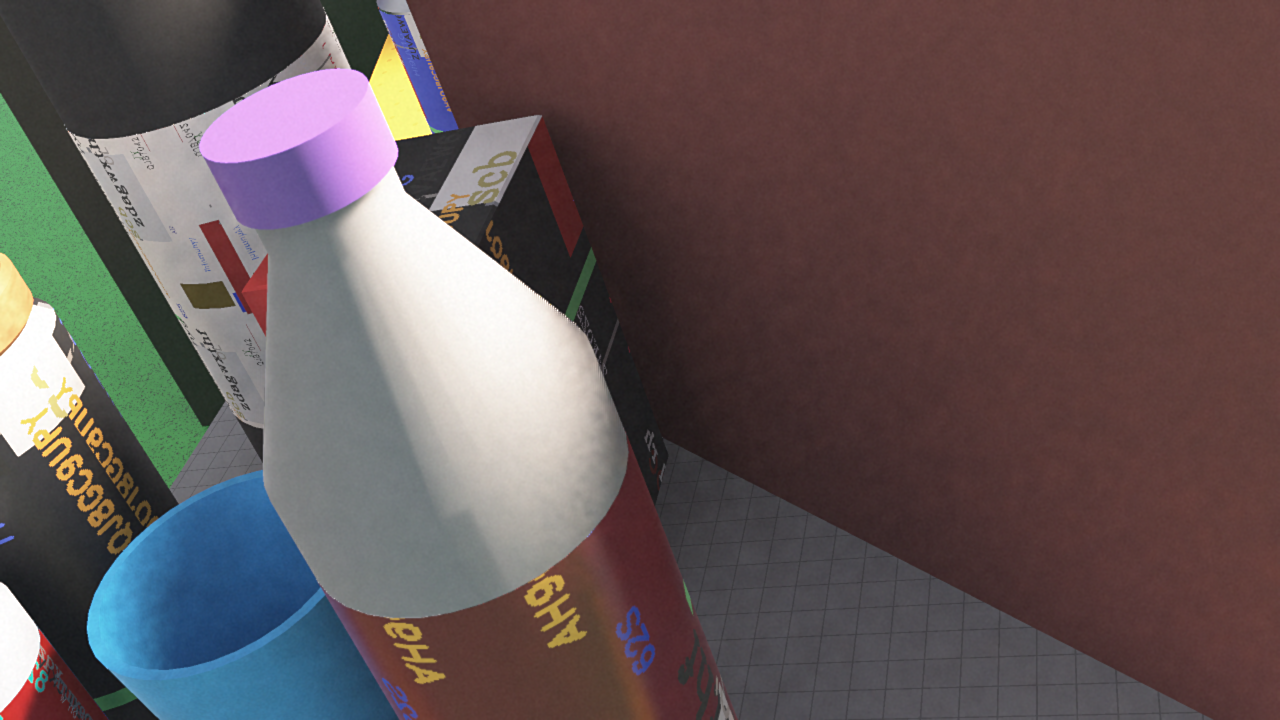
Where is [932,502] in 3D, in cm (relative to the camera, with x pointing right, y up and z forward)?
(7.8, -3.8, 39.1)

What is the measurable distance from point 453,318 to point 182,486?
1.129ft

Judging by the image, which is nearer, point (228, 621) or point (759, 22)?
point (759, 22)

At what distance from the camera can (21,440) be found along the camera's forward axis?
0.388 m

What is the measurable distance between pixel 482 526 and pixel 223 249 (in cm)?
22.9

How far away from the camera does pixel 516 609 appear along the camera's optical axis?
269 mm

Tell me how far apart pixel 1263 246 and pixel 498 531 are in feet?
0.468

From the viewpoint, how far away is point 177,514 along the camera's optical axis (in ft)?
1.266

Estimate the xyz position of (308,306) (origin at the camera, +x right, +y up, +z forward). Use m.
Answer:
(-0.056, 0.009, 0.250)

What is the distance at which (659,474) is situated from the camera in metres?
0.479

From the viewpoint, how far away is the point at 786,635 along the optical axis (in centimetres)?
41.3

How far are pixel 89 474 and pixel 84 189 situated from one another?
1879 mm

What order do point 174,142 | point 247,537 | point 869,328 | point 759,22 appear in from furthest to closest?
point 174,142 → point 247,537 → point 869,328 → point 759,22

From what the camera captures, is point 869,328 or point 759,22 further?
point 869,328

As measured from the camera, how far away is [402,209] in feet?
0.832

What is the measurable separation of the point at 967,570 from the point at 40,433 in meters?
0.251

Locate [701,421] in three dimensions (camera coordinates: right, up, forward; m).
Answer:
(0.020, -0.020, 0.469)

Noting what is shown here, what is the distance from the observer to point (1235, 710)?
0.343 meters

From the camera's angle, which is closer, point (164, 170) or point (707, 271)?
point (707, 271)

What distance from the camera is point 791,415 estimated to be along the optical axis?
16.61 inches

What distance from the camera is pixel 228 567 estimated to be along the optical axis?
0.397m

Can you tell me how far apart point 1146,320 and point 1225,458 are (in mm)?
33

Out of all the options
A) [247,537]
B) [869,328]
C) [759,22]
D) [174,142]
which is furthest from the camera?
[174,142]
